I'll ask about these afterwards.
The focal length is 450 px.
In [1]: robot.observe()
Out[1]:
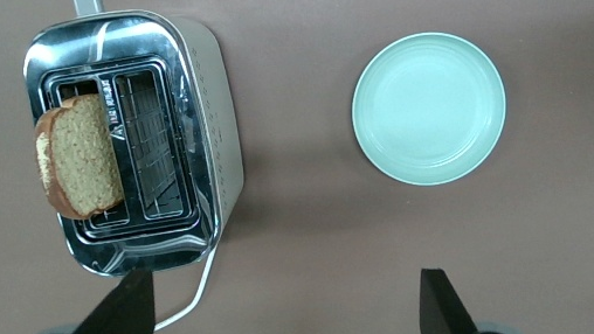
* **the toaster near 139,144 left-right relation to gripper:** left
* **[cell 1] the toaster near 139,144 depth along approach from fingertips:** 0.264 metres
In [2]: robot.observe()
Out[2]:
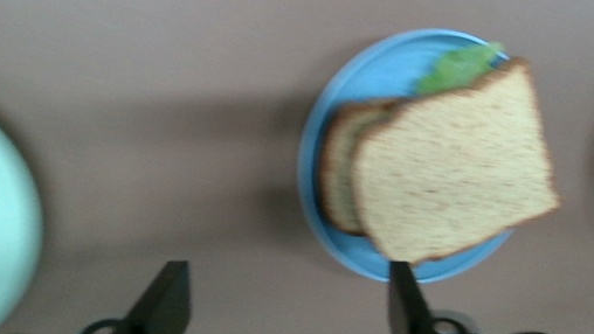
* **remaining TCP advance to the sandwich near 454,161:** 0.118 metres
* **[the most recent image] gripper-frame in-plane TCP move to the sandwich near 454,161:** right: 0.095 metres; up: 0.019 metres
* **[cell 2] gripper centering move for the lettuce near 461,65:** right: 0.114 metres; up: 0.078 metres
